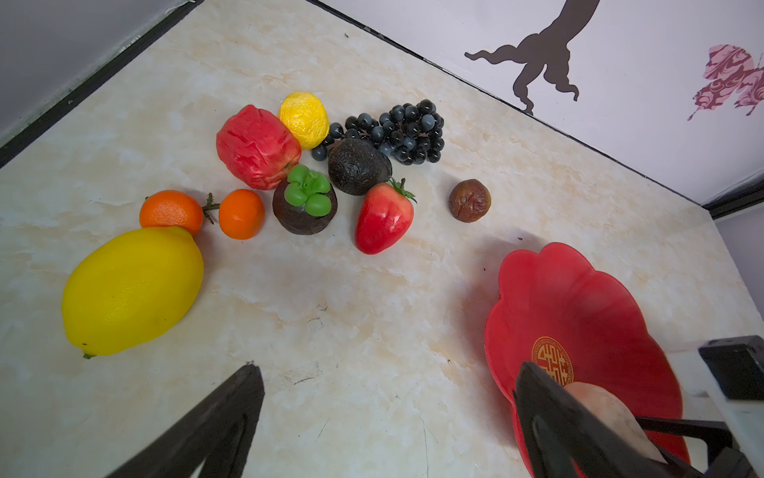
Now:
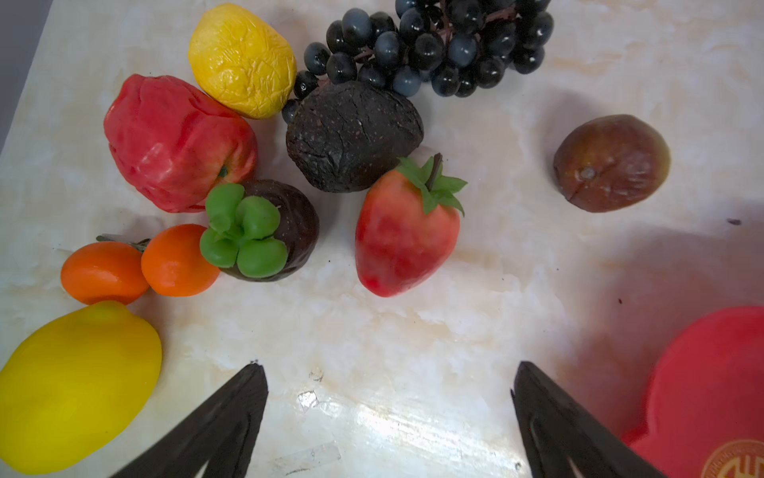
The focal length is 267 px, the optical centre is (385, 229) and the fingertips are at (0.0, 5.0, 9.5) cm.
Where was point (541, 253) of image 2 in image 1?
[447, 243]
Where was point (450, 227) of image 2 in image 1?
[410, 213]
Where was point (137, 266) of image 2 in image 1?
[201, 215]
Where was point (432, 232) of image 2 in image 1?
[403, 212]
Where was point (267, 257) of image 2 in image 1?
[325, 204]
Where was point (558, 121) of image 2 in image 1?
[448, 186]
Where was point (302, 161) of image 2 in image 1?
[341, 165]
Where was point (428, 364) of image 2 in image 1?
[395, 299]
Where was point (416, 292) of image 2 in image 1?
[386, 256]
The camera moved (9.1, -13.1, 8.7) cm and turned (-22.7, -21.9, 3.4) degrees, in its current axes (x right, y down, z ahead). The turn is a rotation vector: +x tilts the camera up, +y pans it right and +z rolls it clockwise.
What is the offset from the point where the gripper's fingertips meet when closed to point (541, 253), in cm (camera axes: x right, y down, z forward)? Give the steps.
In image 1: (447, 243)
Lens distortion: small
Corrected for the turn = (447, 243) rotated by (22.7, 21.9, -3.4) degrees = (580, 115)
Shift in y = 115 - 253 = -138 px
Pixels from centre = 115 - 229 = -114 px
Depth = (focal length * move down - pixels from centre * move ahead) / shift = (267 * (-13.1) - (-114) * 8.7) / (-138) = (-3497.7 - (-991.8)) / (-138) = -2505.9 / (-138) = 18.2 cm
Right of the camera = (x - centre x) * depth / focal length = (541 - 385) * 18.2 / 267 = 10.6 cm
Down from the camera = (y - centre y) * depth / focal length = (253 - 229) * 18.2 / 267 = 1.6 cm
From the fingertips = (right, down, depth) - fingertips = (10.6, 1.6, 18.2) - (0.0, 5.0, 9.5) = (10.6, -3.4, 8.7) cm
Is that point where the fingertips would close? no
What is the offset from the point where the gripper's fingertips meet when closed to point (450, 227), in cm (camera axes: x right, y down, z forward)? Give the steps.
In image 1: (410, 213)
Lens distortion: small
Corrected for the turn = (410, 213) rotated by (22.7, 21.9, -3.4) degrees = (530, 81)
Shift in y = 81 - 227 = -146 px
Pixels from centre = 81 - 229 = -148 px
Depth = (focal length * move down - pixels from centre * move ahead) / shift = (267 * (-13.1) - (-148) * 8.7) / (-146) = (-3497.7 - (-1287.6)) / (-146) = -2210.1 / (-146) = 15.1 cm
Right of the camera = (x - centre x) * depth / focal length = (450 - 385) * 15.1 / 267 = 3.7 cm
Down from the camera = (y - centre y) * depth / focal length = (227 - 229) * 15.1 / 267 = -0.1 cm
From the fingertips = (right, down, depth) - fingertips = (3.7, -0.1, 15.1) - (0.0, 5.0, 9.5) = (3.7, -5.1, 5.6) cm
Is that point where the fingertips would close? no
